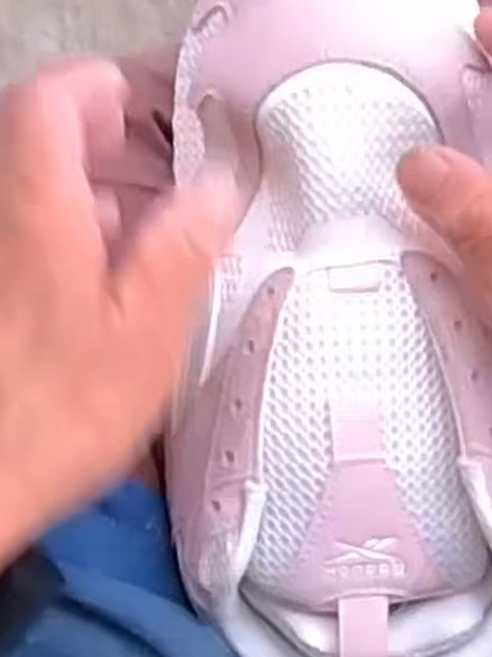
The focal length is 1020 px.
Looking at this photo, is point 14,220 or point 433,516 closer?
point 14,220

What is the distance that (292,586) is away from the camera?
315mm

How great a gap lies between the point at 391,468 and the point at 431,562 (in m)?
0.033

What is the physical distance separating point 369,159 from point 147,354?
103 mm

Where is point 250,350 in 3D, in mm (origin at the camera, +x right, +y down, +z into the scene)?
(1, 7, 316)

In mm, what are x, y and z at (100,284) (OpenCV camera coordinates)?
(-34, -10, 248)

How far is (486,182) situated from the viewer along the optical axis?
11.19 inches

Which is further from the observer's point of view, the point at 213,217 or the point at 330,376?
the point at 330,376

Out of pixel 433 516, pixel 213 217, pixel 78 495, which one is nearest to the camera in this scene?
pixel 78 495

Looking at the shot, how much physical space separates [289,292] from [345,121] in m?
0.053

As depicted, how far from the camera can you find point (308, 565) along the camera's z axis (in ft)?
1.022

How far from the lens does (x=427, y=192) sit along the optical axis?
29.2 centimetres

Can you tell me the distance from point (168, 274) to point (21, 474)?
0.209 feet

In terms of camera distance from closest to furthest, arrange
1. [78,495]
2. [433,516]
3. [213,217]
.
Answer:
[78,495] → [213,217] → [433,516]

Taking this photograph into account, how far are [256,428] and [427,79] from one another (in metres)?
0.117

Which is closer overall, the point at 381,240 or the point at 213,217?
the point at 213,217

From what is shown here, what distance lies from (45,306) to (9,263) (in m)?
0.014

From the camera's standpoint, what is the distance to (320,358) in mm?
309

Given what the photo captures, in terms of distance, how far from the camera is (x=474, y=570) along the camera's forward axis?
0.317 m

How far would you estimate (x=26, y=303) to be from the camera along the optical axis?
24.1 centimetres

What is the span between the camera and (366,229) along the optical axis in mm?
314

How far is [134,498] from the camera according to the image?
0.341 meters

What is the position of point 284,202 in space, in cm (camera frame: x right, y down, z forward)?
(1.2, -3.9, 32.7)
